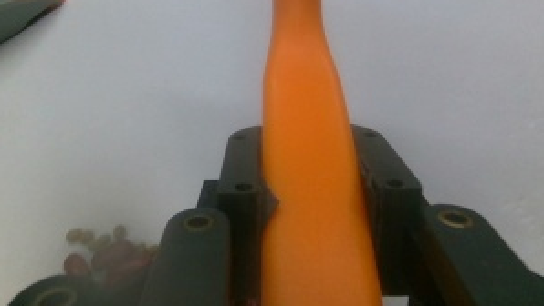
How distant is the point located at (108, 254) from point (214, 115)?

8.0 centimetres.

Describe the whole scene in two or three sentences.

A dark gripper with two jaws is closed around a smooth orange object that looks like a handle. Behind the left jaw is a little cluster of small tan and reddish-brown pieces on a plain pale surface. Part of a dark grey object with a bit of red or orange shows in the top left corner.

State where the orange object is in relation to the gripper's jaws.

Between the two jaws

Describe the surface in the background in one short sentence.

It is a plain, pale white or light grey surface.

